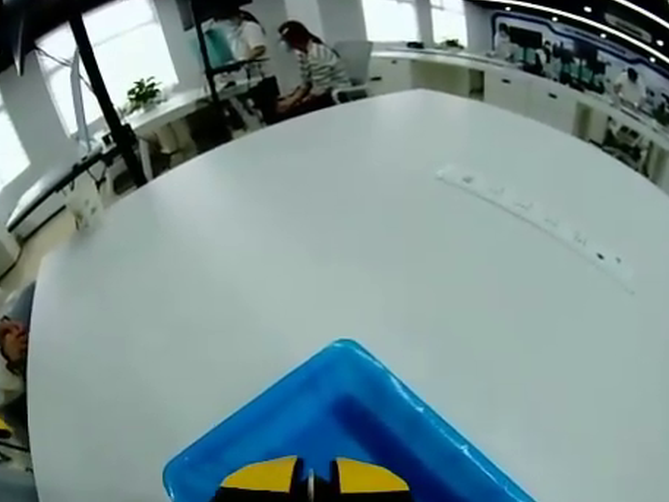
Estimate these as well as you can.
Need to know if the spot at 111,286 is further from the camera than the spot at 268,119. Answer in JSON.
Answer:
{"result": false}
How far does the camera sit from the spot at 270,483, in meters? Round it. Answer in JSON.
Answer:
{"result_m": 0.07}
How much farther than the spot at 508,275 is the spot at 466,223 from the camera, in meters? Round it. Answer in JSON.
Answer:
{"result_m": 0.06}
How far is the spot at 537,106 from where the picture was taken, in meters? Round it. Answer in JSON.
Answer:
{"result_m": 1.76}
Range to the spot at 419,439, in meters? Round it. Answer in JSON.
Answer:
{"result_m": 0.13}
